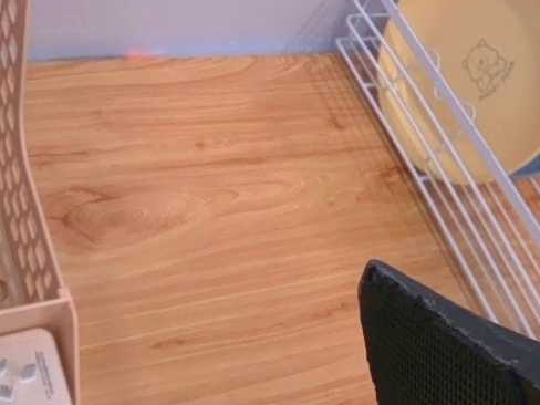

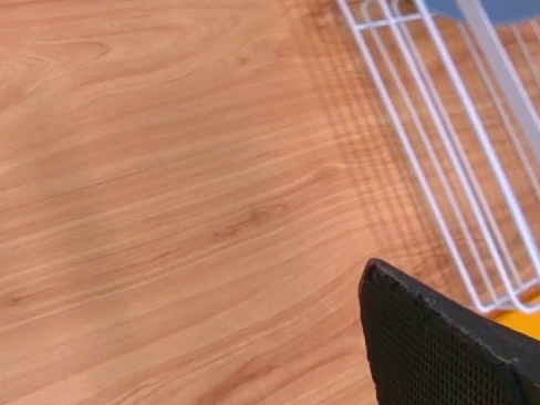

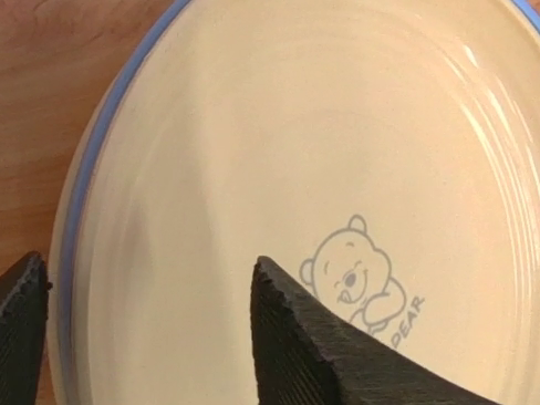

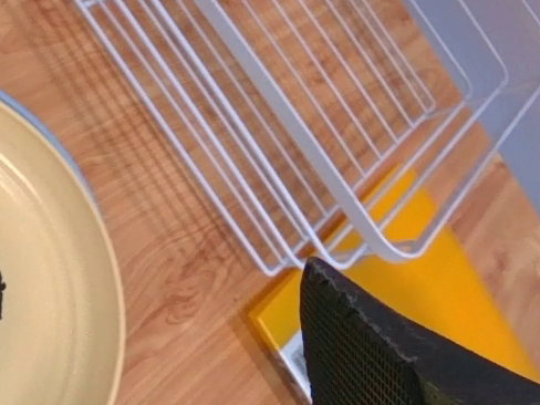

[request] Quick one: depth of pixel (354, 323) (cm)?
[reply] 11.3
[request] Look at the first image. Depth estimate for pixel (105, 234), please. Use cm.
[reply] 52.8
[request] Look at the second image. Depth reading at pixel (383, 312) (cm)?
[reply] 13.9
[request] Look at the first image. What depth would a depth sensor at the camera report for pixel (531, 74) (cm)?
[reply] 61.6
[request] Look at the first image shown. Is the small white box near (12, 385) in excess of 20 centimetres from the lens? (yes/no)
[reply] Yes
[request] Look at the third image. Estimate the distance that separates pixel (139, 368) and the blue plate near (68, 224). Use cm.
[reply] 4.2
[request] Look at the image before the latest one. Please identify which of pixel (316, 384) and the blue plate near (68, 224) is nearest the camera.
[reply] pixel (316, 384)
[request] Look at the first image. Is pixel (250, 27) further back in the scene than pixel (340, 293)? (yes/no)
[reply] Yes
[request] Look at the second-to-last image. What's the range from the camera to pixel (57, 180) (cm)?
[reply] 19.7
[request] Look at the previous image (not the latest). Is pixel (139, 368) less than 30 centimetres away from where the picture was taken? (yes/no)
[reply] Yes
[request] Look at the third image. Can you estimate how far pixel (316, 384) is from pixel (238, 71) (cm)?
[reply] 11.2
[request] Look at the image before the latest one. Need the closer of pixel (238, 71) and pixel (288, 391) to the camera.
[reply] pixel (288, 391)
